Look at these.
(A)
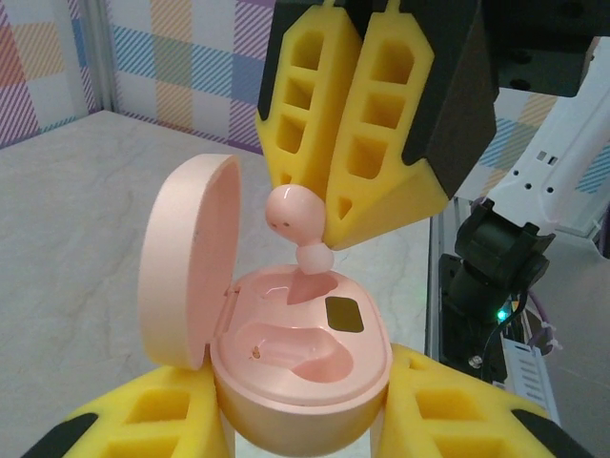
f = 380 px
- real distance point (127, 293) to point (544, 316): 51.2 cm.
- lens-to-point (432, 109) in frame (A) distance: 8.4 cm.
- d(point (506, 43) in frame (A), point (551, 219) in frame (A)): 29.8 cm.
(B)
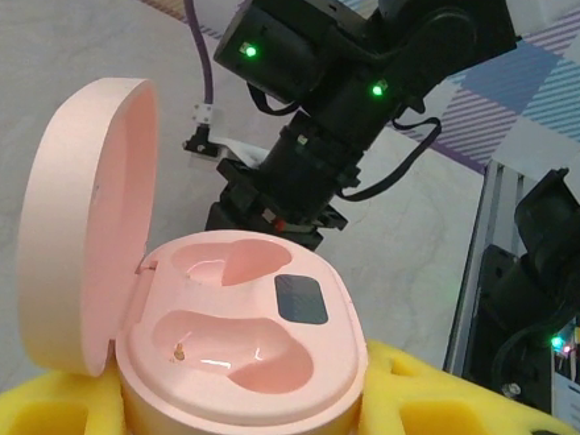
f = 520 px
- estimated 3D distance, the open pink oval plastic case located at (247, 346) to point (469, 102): 72.4 cm.
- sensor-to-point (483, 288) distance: 52.4 cm.
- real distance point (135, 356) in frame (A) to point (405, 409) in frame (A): 35.2 cm.
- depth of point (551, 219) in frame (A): 34.8 cm.
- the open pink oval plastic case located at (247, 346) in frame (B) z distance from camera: 8.2 cm.
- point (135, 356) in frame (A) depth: 35.4 cm.
